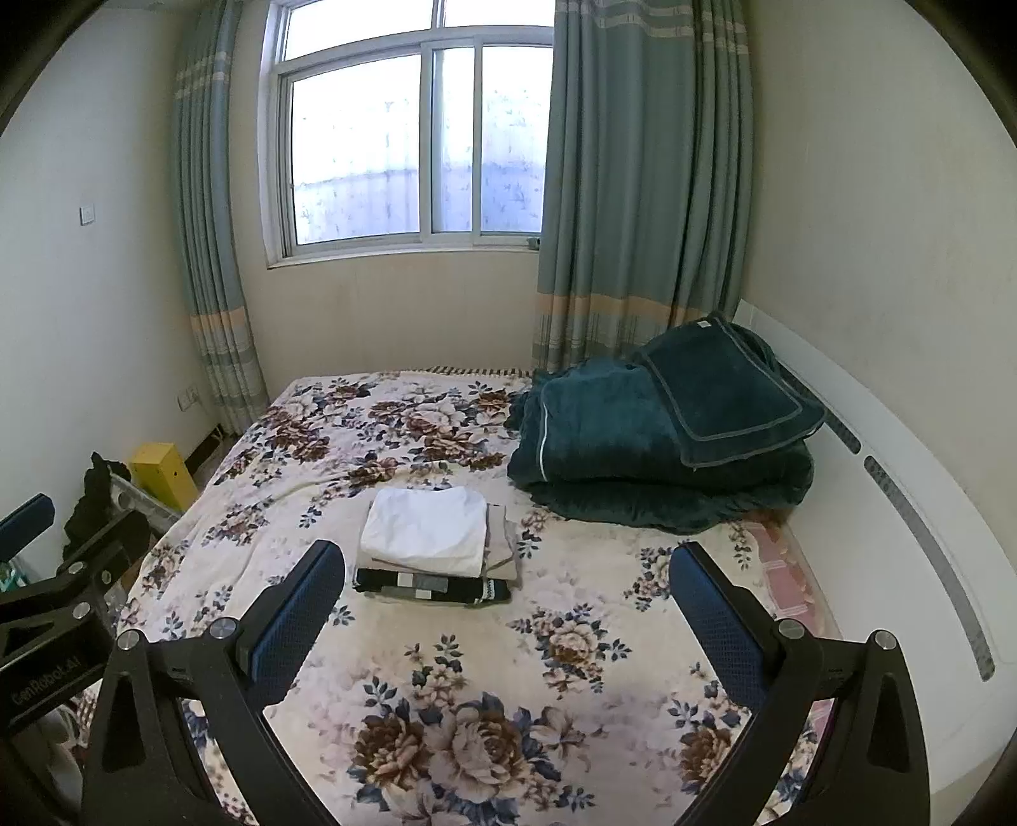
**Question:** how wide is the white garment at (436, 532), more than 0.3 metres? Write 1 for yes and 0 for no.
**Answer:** 0

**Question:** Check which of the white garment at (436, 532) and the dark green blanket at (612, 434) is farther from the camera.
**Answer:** It's the dark green blanket.

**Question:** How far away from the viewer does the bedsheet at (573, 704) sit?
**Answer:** It's about 59.5 centimetres away.

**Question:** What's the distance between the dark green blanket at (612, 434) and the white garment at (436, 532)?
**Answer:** I get 48.1 centimetres.

